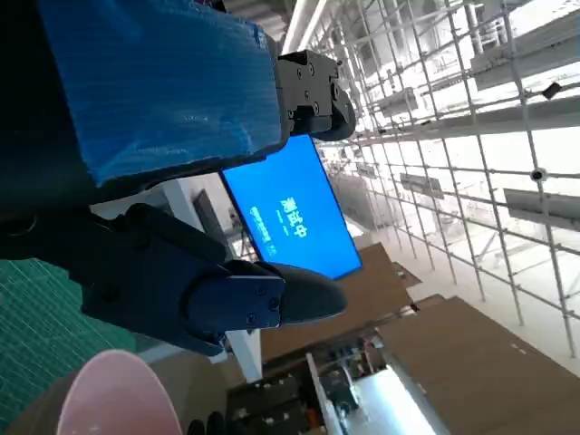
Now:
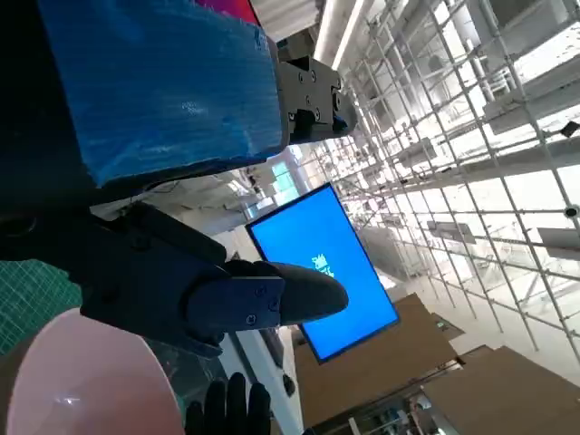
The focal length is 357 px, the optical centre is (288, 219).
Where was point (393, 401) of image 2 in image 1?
[349, 340]
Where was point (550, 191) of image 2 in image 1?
[522, 153]
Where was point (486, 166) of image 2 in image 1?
[464, 122]
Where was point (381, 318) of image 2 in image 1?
[345, 264]
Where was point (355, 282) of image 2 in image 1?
[323, 228]
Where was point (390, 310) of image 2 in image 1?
[354, 257]
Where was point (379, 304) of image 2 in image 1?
[344, 250]
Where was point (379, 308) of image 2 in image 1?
[344, 254]
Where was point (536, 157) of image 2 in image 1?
[515, 117]
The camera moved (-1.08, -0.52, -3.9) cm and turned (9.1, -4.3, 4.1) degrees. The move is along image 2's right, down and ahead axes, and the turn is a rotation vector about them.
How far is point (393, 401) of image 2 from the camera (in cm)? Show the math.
Match in image 1: (349, 340)
Lens distortion: small
Without the rotation = (349, 340) rotated by (-9.1, 4.3, -4.1) degrees = (394, 404)
Parallax in y = 404 - 401 = 3 px, too small to triangulate
Depth ≈ 313.6 cm
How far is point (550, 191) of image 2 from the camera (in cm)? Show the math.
Match in image 1: (522, 153)
Lens distortion: small
Without the rotation = (522, 153) rotated by (-9.1, 4.3, -4.1) degrees = (553, 190)
Parallax in x = 553 - 550 = 3 px, too small to triangulate
Depth ≈ 297.3 cm
